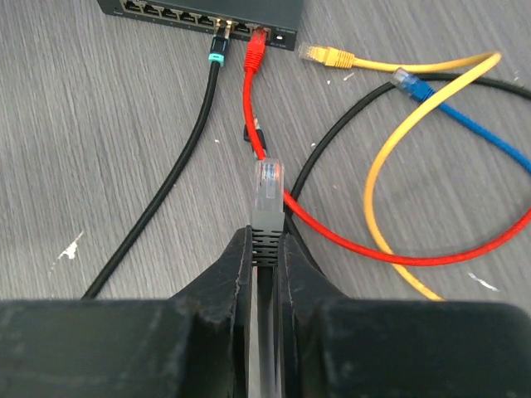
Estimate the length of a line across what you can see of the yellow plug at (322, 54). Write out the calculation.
Physical size: about 4.4 cm
Edge pixels: (299, 50), (353, 61)
Size in the image = sqrt((353 - 299)^2 + (61 - 50)^2) = 55 px
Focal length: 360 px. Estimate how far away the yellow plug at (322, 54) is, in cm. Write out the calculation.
Distance from the camera = focal length * physical size / size in the image = 360 * 4.4 / 55 = 28.8 cm
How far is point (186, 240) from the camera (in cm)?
25.3
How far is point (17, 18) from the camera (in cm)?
28.4
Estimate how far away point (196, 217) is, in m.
0.257
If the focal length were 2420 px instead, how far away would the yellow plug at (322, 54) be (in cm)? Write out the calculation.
Distance from the camera = focal length * physical size / size in the image = 2420 * 4.4 / 55 = 193.6 cm
